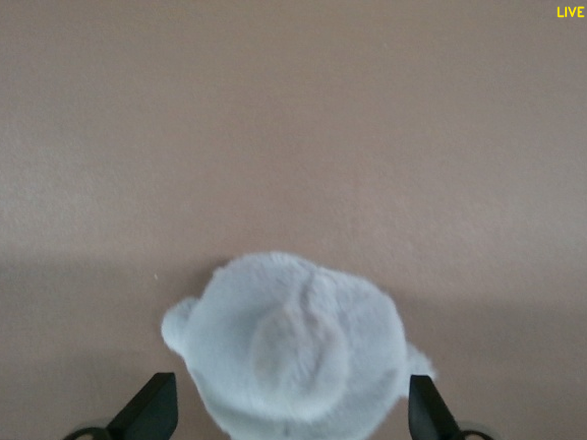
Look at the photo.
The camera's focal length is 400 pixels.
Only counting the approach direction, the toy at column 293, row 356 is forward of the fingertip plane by 0.8 cm.
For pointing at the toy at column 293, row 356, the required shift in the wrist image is up.
